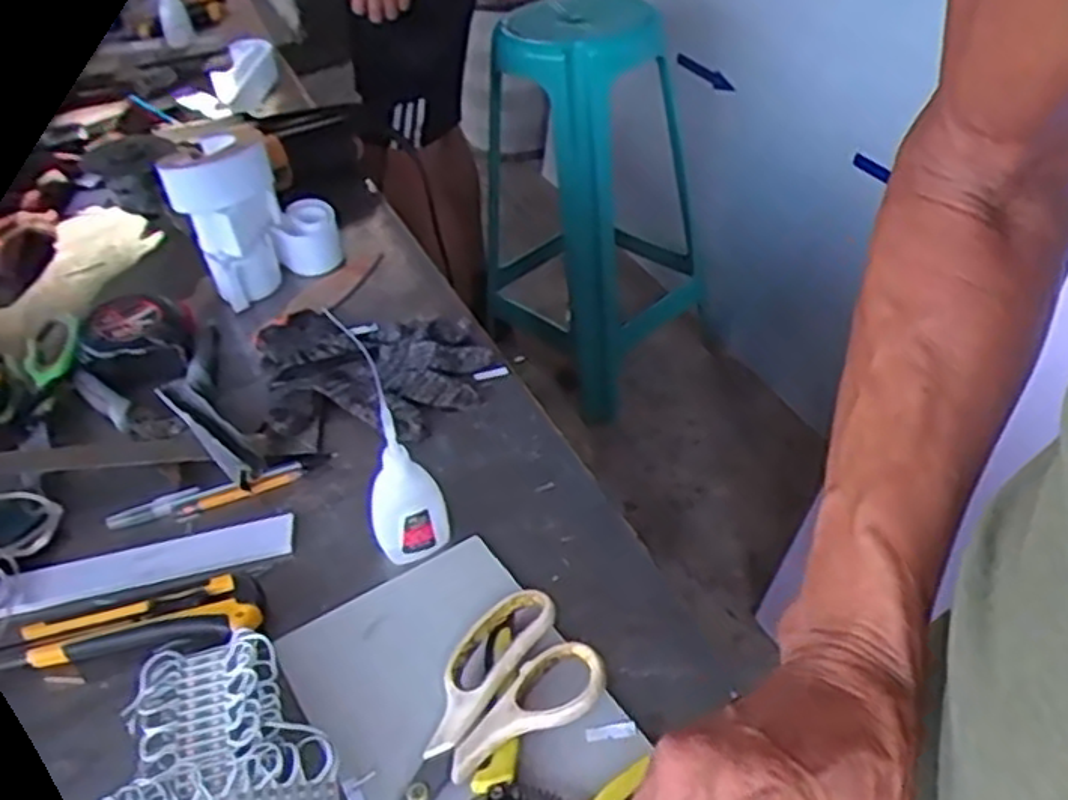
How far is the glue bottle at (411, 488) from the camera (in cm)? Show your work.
Edges: (382, 405), (436, 552)
Real span parallel to the image plane ~ 9.4 cm
Span in pixels = sqrt((436 - 382)**2 + (552 - 405)**2) = 157 px
Focal length ~ 910 px
Distance from the camera = focal length * real span / span in pixels = 910 * 9.4 / 157 = 54.5 cm
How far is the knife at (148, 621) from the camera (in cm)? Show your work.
Edges: (0, 647), (262, 598)
Real span parallel to the image plane ~ 15.7 cm
Span in pixels = sqrt((262 - 0)**2 + (647 - 598)**2) = 267 px
Distance from the camera = focal length * real span / span in pixels = 910 * 15.7 / 267 = 53.5 cm
